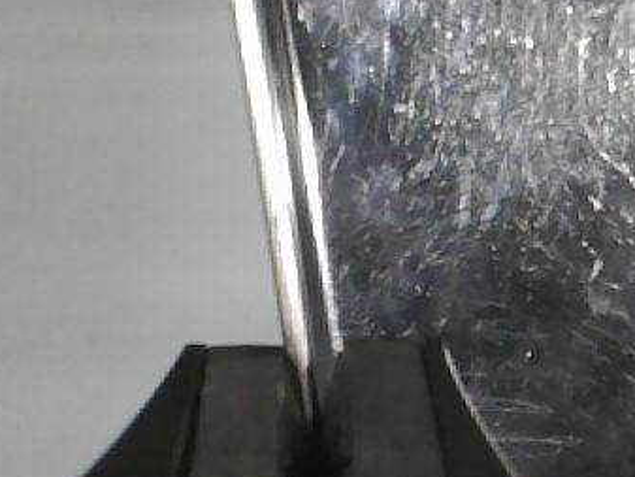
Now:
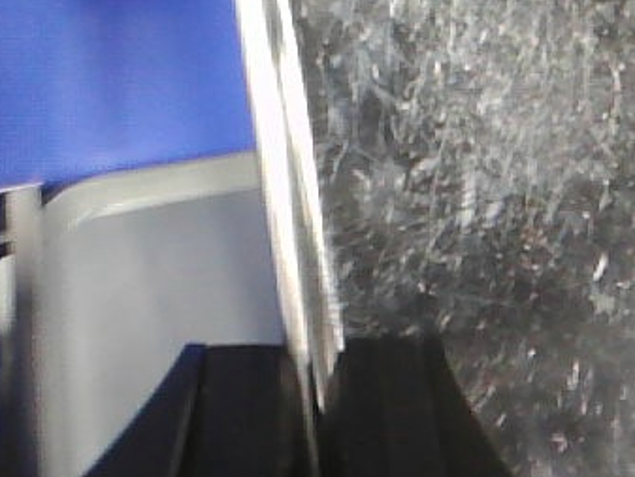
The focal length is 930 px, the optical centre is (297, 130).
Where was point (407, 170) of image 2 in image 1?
[404, 172]
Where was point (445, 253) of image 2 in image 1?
[442, 255]
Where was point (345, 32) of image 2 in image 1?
[342, 35]
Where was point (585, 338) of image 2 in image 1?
[580, 339]
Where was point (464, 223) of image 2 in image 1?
[461, 225]
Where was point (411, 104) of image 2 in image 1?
[408, 107]
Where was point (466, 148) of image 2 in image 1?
[462, 150]
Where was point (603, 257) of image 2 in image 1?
[599, 259]
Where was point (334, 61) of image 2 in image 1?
[331, 63]
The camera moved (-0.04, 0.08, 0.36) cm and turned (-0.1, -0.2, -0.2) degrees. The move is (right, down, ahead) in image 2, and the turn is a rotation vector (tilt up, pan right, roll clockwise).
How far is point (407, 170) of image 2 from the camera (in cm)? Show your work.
In image 1: (404, 172)
Lens distortion: small
Without the rotation = (404, 172) rotated by (0.1, 0.2, 0.2) degrees = (407, 171)
Parallax in y = 171 - 170 = 1 px, too small to triangulate
Depth by eye ≈ 15.7 cm
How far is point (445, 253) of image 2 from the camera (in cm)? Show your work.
In image 1: (442, 255)
Lens distortion: small
Without the rotation = (442, 255) rotated by (0.1, 0.2, 0.2) degrees = (445, 254)
Parallax in y = 254 - 253 = 1 px, too small to triangulate
Depth by eye ≈ 15.6 cm
